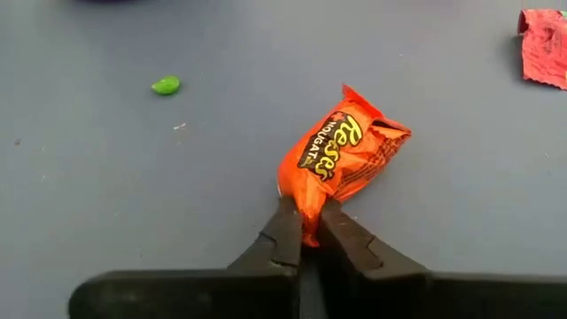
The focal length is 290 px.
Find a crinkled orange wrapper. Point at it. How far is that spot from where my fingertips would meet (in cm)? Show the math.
Where the fingertips would meet: pixel (312, 209), depth ≈ 10.9 cm
Crinkled orange wrapper: pixel (343, 151), depth ≈ 10.8 cm
Ahead = object depth − fingertip depth = 10.8 − 10.9 = -0.1 cm
Right of the fingertips ≈ 1.1 cm
Down from the fingertips ≈ -2.2 cm
Total distance = √(ahead² + right² + down²) = √((-0.1)² + 1.1² + (-2.2)²) = 2.5 cm
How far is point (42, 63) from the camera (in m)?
0.175
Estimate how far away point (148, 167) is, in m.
0.125
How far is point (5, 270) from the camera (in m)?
0.098
